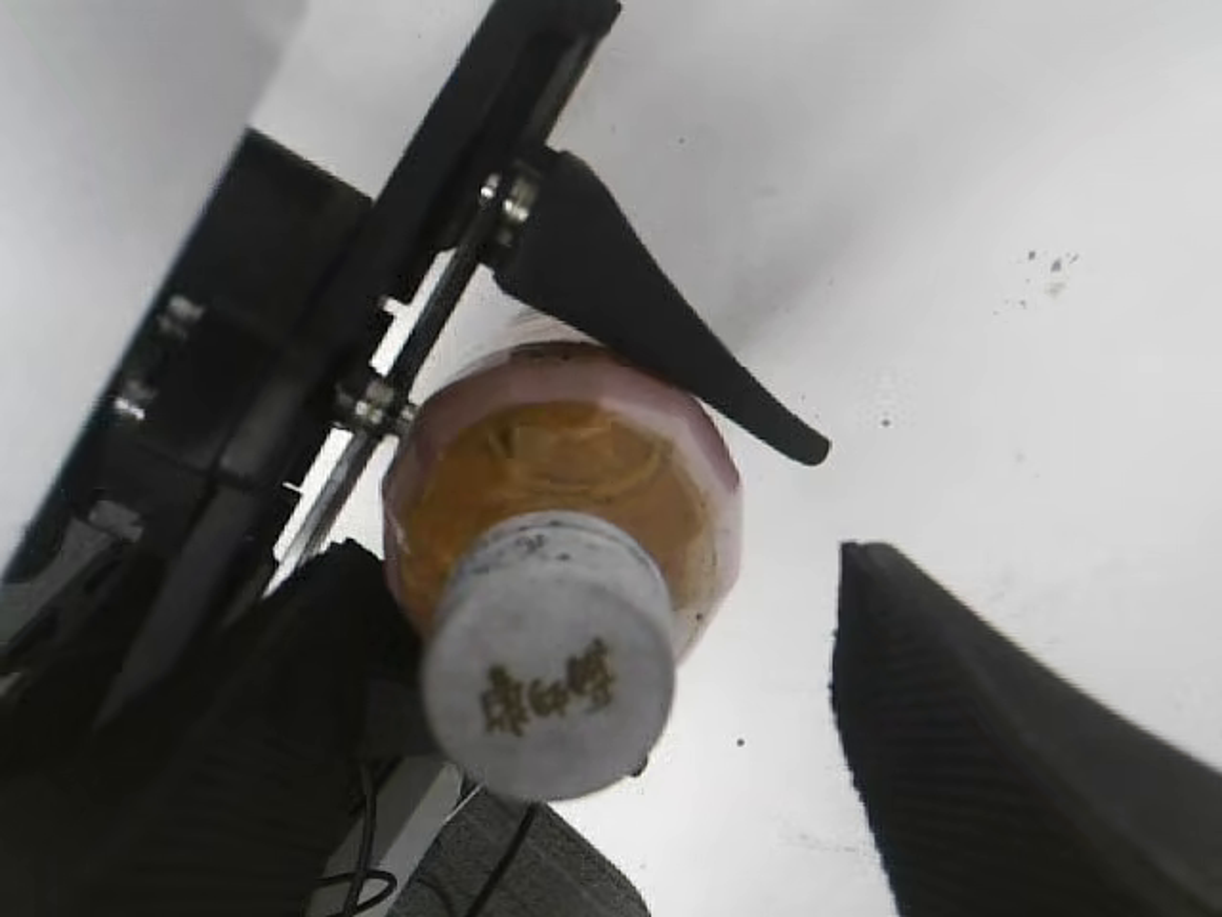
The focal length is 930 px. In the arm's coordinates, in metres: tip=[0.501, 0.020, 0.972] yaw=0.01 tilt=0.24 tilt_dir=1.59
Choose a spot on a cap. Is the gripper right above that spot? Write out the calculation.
Cap: pixel (550, 658)
Going straight down, the gripper lands at: (606, 619)
Error right in the picture ≈ -0.006 m
Error up in the picture ≈ 0.004 m
Picture right, in the arm's axes = (cos(yaw), sin(yaw)) = (cos(0.01), sin(0.01)) = (1.000, 0.010)
Picture up, in the arm's axes = (-sin(yaw), cos(yaw)) = (-0.010, 1.000)
Move = error right * picture right + error up * picture up = -0.006 * (1.000, 0.010) + 0.004 * (-0.010, 1.000) = (-0.006, 0.004) m
New position = tip + move = (0.501, 0.020) + (-0.006, 0.004) = (0.495, 0.024) m
Length of the move = sqrt((-0.006)^2 + 0.004^2) = 0.007 m
Lined up (within 0.02 m)? 0.007 < 0.02, so yes
